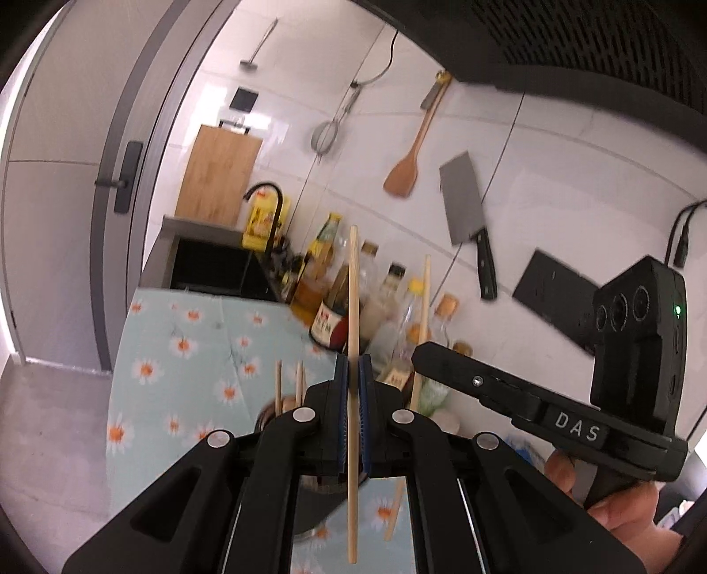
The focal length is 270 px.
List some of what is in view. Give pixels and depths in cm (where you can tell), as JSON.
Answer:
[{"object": "black sink", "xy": [212, 270], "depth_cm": 95.6}, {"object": "cleaver", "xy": [464, 208], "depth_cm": 46.2}, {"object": "dark utensil cup", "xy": [309, 499], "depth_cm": 16.1}, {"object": "wooden chopstick", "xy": [352, 292]}]

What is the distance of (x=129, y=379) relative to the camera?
0.300m

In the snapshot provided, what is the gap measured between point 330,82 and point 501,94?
75.8 centimetres

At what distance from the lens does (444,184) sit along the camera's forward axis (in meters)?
0.506

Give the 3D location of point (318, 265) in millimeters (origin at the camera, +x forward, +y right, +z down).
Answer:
(655, -87, -71)

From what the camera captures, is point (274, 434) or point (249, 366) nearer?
point (274, 434)

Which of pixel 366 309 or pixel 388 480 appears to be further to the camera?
pixel 366 309

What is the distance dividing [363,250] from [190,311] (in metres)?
0.408

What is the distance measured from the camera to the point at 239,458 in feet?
0.210

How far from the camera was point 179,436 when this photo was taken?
0.908ft

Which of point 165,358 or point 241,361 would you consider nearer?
point 165,358

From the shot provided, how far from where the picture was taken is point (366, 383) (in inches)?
3.87

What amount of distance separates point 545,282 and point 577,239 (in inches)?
3.43

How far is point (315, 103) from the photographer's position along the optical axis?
887 millimetres

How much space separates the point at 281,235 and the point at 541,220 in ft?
2.965

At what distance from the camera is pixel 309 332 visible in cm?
64.9

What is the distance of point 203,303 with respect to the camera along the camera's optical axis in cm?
57.2

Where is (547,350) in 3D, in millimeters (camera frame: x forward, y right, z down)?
(330, 290, 84)
